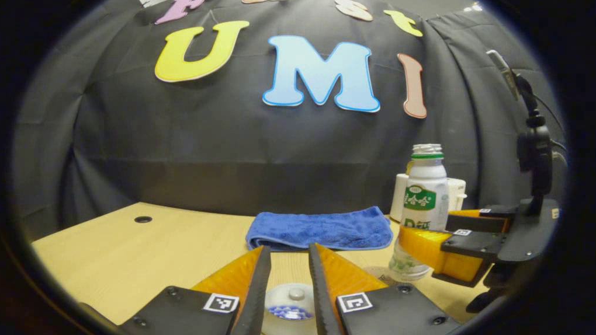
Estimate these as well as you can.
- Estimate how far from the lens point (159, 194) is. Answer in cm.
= 53.4
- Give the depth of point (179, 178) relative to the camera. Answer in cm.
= 53.1
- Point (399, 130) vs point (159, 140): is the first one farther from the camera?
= yes
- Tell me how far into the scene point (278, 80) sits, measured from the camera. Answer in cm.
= 54.6
